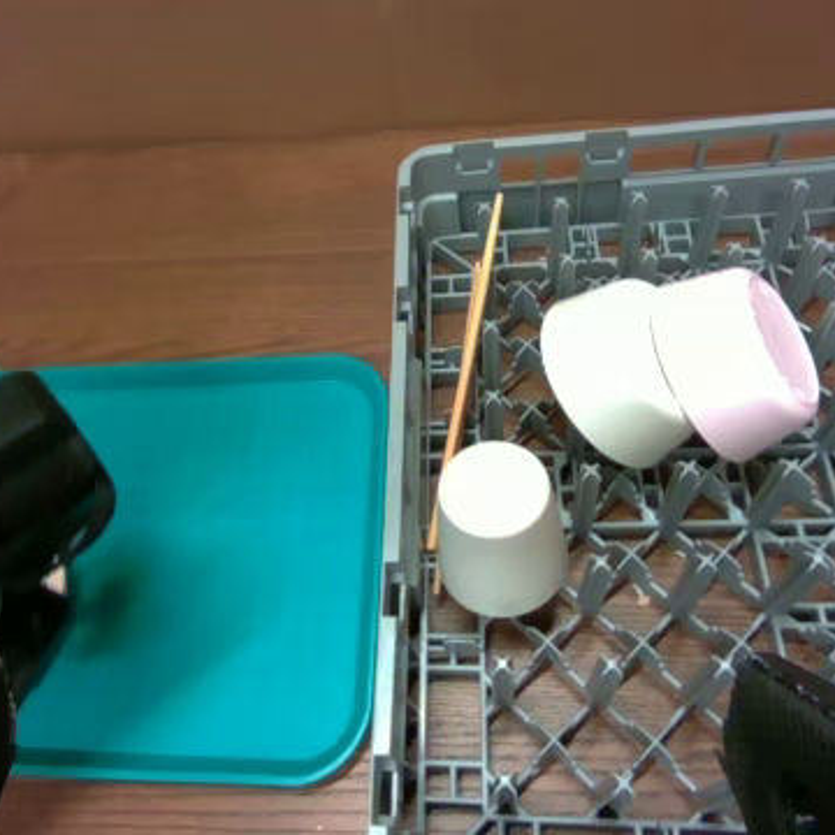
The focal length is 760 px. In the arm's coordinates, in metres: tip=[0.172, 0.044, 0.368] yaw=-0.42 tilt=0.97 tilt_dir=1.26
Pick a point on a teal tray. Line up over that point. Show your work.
Teal tray: pixel (205, 685)
Going straight down, the gripper lands at: (470, 817)
Error right in the image ≈ -0.164 m
Error up in the image ≈ 0.075 m
Image right, in the arm's axes = (cos(yaw), sin(yaw)) = (cos(-0.42), sin(-0.42)) = (0.913, -0.408)
Image up, in the arm's axes = (-sin(yaw), cos(yaw)) = (0.408, 0.913)
Move = error right × image right + error up × image up = -0.164 × (0.913, -0.408) + 0.075 × (0.408, 0.913) = (-0.119, 0.135) m
Goal = tip + move = (0.172, 0.044) + (-0.119, 0.135) = (0.053, 0.179) m
Length of the move = √((-0.119)² + 0.135²) = 0.180 m
Lined up before moving (within 0.02 m)? 0.180 ≥ 0.02, so no
